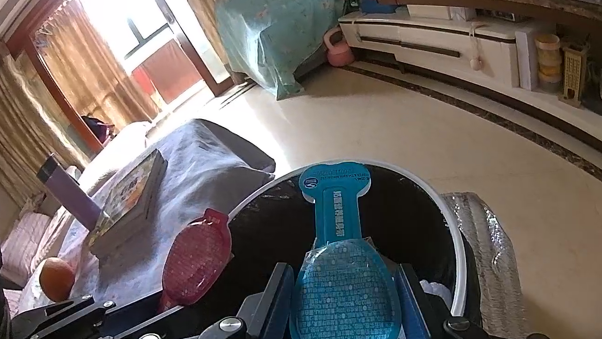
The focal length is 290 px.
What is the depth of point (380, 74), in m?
1.418
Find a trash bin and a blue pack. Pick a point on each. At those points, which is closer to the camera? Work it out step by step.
Trash bin: at (408, 224), depth ≈ 20.4 cm
Blue pack: at (344, 316), depth ≈ 9.7 cm
Comparison: 9.7 < 20.4
Closer to the camera: blue pack
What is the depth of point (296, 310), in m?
0.099
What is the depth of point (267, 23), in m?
1.414
